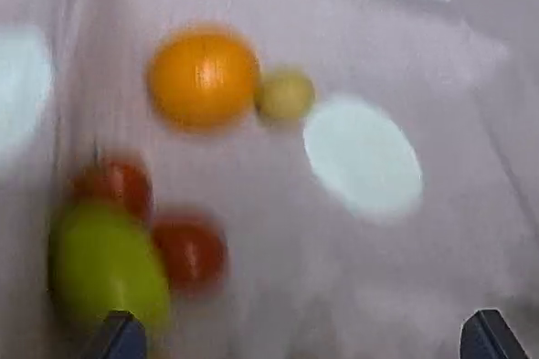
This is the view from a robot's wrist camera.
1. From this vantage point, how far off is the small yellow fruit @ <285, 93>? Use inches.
About 10.2 in
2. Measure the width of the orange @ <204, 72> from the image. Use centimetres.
About 4.6 cm
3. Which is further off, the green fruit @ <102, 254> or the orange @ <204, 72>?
The orange
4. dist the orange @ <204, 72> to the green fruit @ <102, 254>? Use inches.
About 3.5 in
